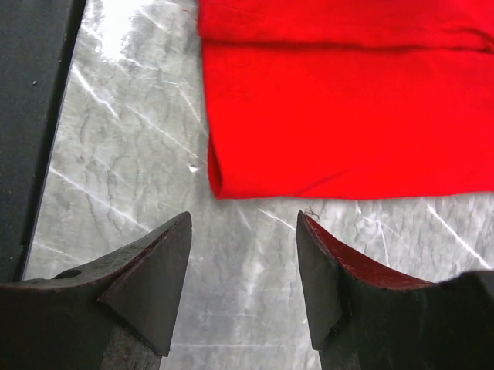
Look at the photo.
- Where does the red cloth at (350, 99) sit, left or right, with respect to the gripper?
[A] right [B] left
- [A] right
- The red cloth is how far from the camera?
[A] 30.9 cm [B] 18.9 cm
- [B] 18.9 cm
